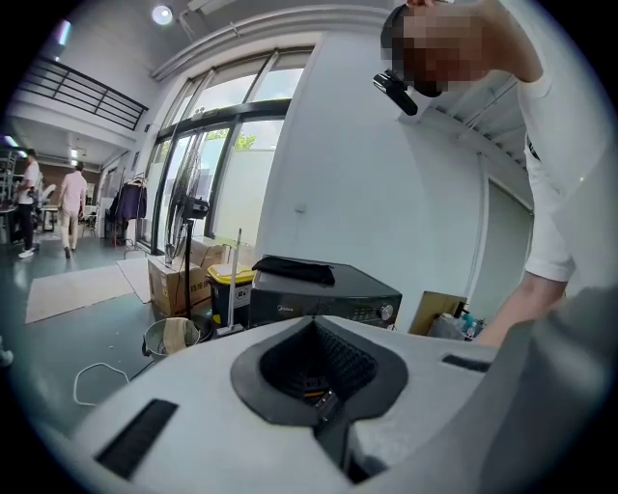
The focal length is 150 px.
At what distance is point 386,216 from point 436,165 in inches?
32.49

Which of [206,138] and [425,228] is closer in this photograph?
[425,228]

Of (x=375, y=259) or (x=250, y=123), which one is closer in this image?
(x=375, y=259)

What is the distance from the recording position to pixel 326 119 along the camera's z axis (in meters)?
1.23

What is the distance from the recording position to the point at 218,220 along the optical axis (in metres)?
1.86

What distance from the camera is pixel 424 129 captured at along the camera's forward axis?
107.4 cm

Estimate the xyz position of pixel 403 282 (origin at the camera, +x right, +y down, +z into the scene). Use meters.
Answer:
(0.883, 0.360, 1.232)

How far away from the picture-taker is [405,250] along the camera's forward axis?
3.980ft

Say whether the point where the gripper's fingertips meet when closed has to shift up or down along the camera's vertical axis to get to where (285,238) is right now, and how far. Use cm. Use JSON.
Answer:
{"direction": "up", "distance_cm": 11.0}

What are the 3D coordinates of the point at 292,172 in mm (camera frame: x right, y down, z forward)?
(-180, -706, 1322)

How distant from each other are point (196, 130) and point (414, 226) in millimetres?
3621

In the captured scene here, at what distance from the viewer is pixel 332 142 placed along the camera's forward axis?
1241 millimetres

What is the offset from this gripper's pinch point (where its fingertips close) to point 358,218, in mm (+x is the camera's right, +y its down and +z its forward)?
(424, -289, 1151)

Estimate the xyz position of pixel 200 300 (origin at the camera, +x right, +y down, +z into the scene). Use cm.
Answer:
(-120.3, 61.3, 131.0)

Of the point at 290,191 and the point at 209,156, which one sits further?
the point at 209,156

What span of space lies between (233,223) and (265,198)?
2.534 ft

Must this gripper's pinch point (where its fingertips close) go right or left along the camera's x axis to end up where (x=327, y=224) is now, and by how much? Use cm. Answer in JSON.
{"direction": "right", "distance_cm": 14.8}

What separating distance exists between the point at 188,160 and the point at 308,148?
7.180ft

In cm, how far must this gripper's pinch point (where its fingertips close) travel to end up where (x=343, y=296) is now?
38.5

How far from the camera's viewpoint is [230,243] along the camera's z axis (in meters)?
1.83

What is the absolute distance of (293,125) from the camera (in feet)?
4.22

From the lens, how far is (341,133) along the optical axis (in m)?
1.22

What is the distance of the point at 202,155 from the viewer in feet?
6.08

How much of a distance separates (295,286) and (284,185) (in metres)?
1.13

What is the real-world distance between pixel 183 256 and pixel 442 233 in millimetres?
2733
